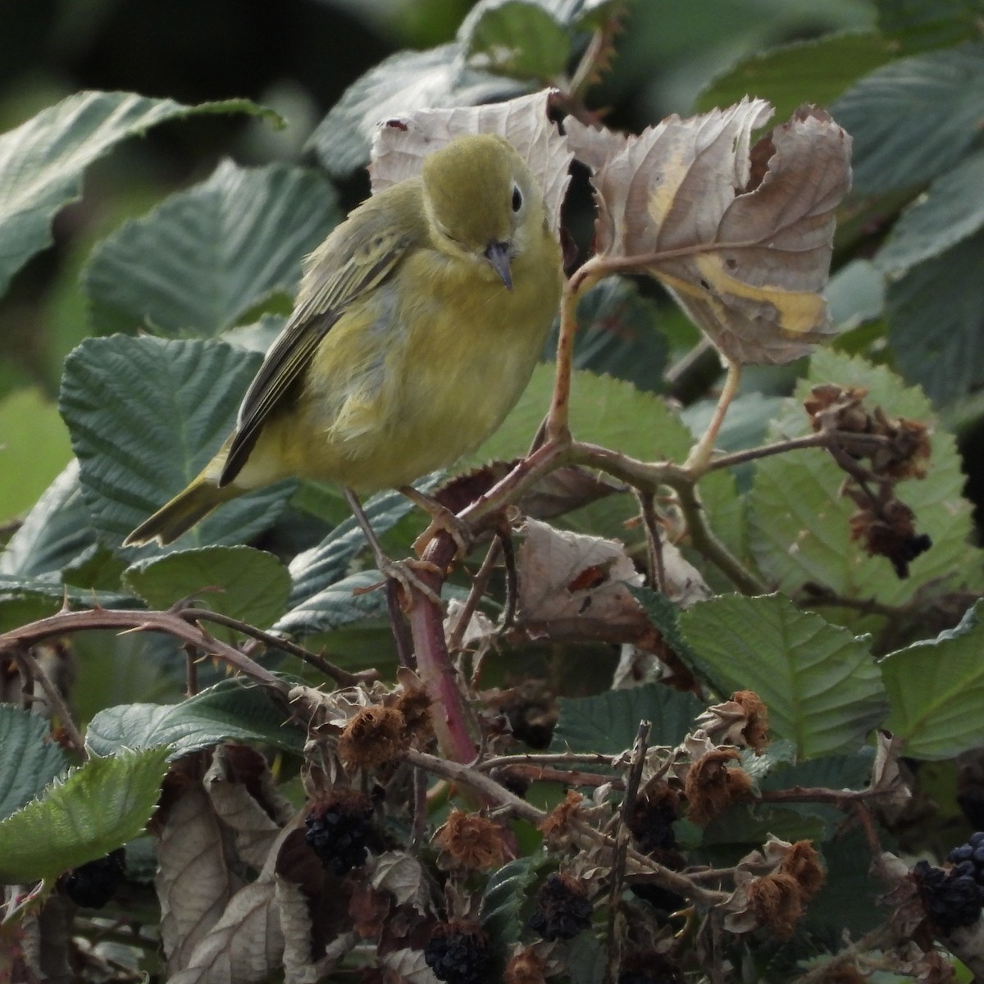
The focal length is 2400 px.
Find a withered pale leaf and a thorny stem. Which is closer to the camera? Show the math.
Withered pale leaf: pixel (728, 218), depth ≈ 45.8 cm
Thorny stem: pixel (576, 826), depth ≈ 38.6 cm
Comparison: 38.6 < 45.8
Closer to the camera: thorny stem
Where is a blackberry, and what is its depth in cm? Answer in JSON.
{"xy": [341, 831], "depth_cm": 39.8}
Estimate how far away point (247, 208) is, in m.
0.650
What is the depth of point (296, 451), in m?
0.578
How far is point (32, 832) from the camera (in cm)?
39.8
